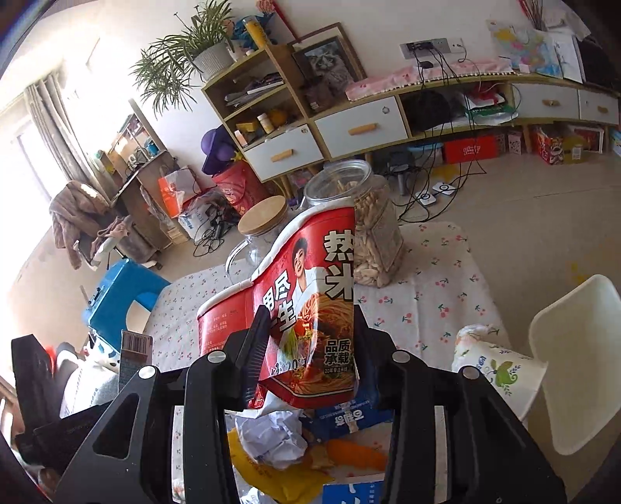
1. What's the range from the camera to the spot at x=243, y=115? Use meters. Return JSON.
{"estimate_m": 1.080}
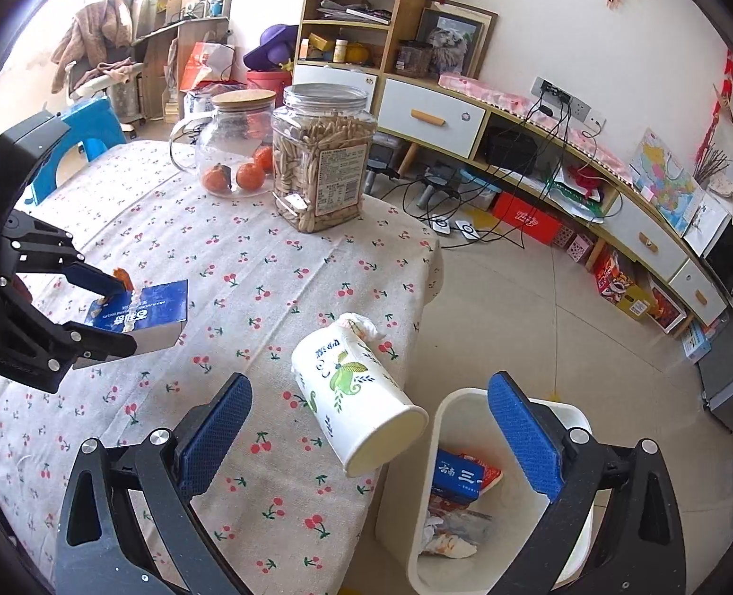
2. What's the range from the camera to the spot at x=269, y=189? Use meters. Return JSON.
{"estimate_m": 0.353}
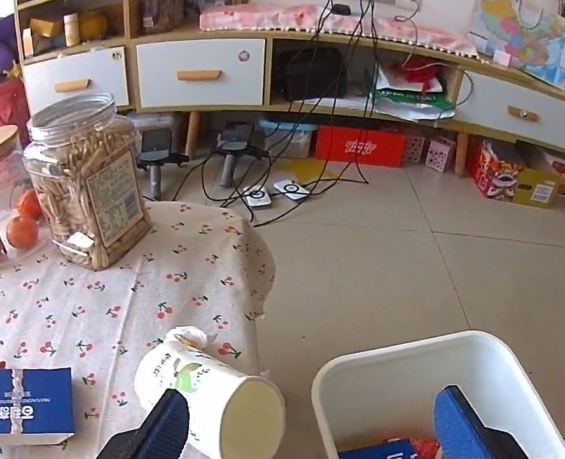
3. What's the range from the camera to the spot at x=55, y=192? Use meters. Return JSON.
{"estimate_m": 0.318}
